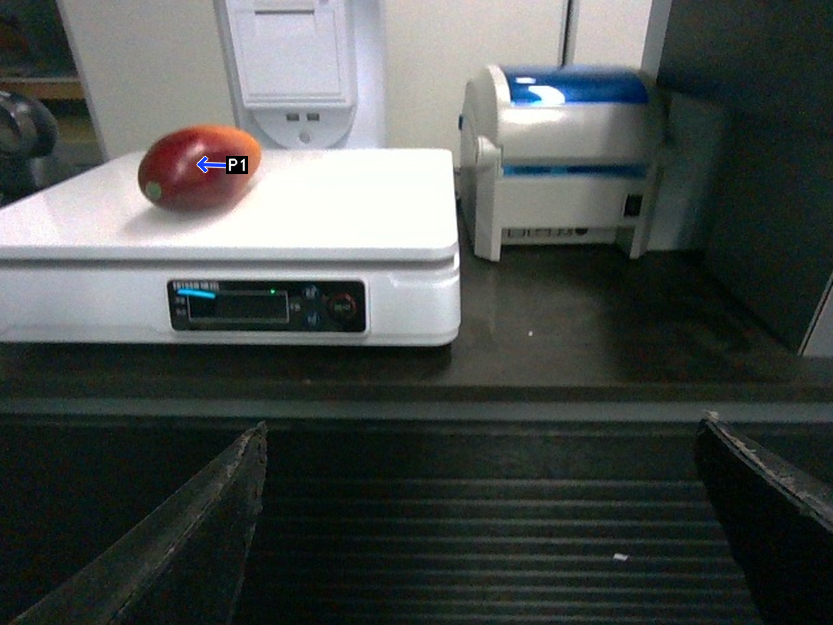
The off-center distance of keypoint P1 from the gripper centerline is 0.170 m to the left.
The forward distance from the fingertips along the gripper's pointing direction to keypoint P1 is 0.288 m.
